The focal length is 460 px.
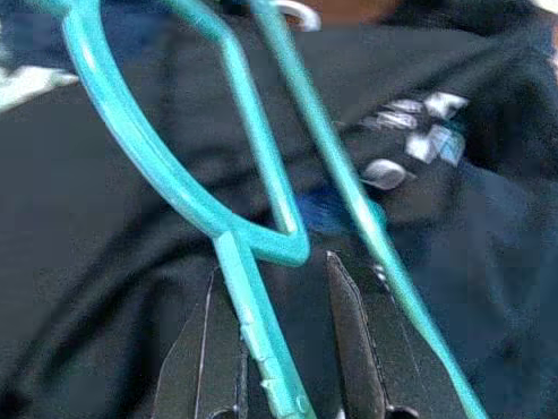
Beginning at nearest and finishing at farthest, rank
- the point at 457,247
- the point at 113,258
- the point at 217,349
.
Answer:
the point at 217,349 → the point at 113,258 → the point at 457,247

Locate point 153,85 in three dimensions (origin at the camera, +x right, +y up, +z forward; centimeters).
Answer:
(-4.2, 4.2, 15.1)

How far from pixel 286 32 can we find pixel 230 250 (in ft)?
0.380

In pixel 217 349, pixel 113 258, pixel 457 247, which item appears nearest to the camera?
pixel 217 349

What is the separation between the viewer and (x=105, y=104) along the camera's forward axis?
0.267 feet

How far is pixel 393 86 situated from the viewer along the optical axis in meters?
0.165

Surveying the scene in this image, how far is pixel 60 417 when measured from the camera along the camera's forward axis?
0.123 m

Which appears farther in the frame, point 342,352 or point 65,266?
point 65,266

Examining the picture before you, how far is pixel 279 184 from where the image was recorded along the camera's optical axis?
0.132m

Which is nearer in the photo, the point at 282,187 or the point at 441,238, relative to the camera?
the point at 282,187

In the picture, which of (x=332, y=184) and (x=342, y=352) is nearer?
(x=342, y=352)

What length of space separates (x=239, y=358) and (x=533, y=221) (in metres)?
0.140

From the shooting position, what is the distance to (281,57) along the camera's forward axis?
0.521 feet

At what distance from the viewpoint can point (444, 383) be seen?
70 mm

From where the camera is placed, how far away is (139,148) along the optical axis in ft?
0.271

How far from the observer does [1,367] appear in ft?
0.404

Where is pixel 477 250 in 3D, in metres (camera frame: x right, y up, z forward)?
(0.071, -0.015, 0.169)

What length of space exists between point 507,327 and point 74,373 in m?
0.146

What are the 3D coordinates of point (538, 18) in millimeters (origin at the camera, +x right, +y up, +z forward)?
(101, 75, 184)

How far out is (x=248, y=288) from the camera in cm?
8.5

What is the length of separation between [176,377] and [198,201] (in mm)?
33

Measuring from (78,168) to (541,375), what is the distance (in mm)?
189

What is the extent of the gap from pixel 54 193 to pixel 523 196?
0.551 ft
